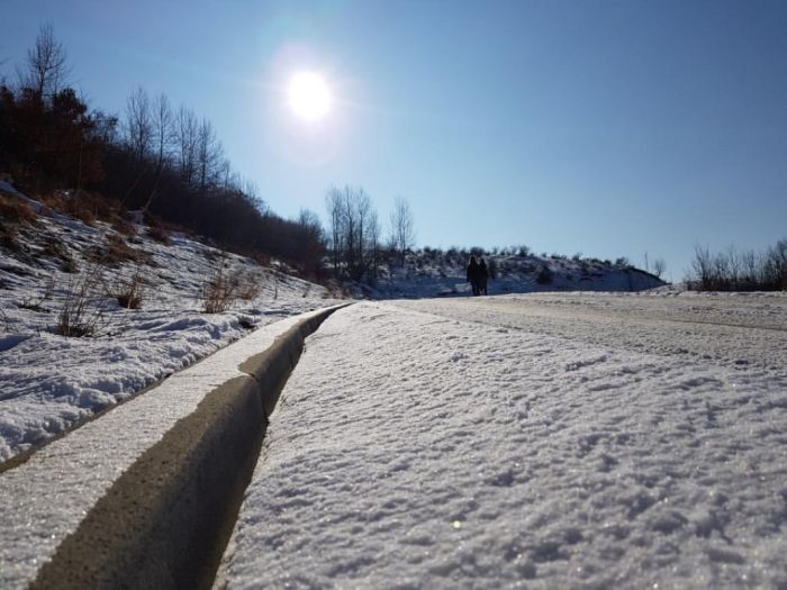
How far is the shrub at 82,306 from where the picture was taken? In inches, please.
117.0 in.
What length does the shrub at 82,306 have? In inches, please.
17.7 in.
